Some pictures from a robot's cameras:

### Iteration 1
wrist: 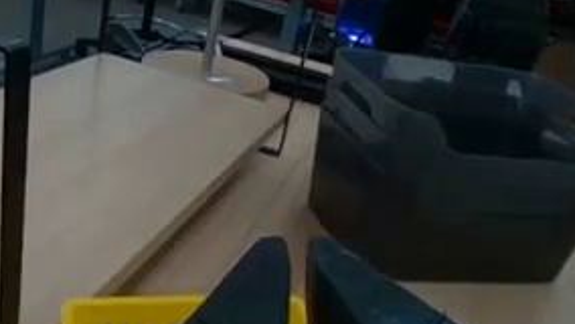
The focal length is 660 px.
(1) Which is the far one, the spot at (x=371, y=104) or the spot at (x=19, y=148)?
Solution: The spot at (x=371, y=104)
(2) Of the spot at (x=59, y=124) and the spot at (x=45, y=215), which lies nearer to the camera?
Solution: The spot at (x=45, y=215)
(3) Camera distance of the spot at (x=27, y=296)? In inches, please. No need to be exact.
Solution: About 12 inches

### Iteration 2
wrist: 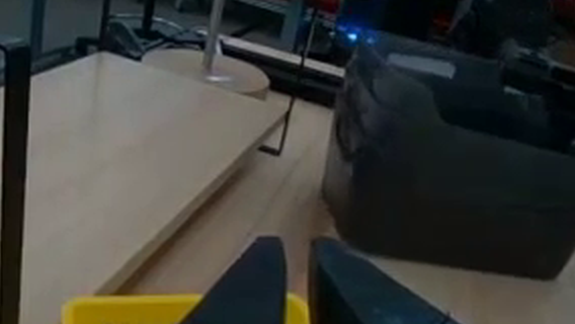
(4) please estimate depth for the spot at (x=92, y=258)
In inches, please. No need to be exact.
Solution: About 14 inches
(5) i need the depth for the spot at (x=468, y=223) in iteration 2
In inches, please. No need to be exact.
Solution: About 19 inches

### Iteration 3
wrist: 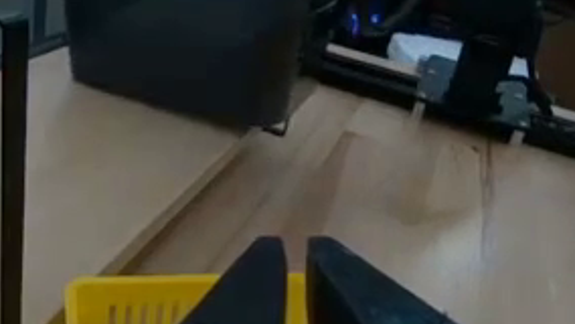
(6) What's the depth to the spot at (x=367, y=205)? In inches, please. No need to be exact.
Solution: About 21 inches

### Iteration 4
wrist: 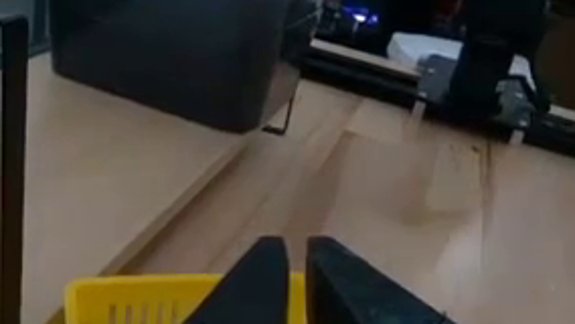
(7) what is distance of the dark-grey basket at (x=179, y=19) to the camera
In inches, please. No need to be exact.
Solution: About 19 inches
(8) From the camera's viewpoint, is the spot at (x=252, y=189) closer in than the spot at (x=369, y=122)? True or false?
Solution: True
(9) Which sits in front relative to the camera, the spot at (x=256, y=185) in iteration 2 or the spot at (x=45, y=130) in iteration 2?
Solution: The spot at (x=45, y=130) in iteration 2
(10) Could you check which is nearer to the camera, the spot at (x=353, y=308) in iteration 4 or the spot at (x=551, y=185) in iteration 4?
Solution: The spot at (x=353, y=308) in iteration 4
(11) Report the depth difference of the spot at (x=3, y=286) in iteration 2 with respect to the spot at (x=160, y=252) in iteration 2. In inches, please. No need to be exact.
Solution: About -8 inches
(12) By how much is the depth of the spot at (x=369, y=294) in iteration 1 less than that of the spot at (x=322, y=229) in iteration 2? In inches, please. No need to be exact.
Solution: 17 inches
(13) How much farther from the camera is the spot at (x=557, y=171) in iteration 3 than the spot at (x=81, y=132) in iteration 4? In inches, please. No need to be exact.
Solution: 10 inches
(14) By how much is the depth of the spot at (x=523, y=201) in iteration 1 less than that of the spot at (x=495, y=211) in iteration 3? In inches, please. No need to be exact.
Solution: 5 inches
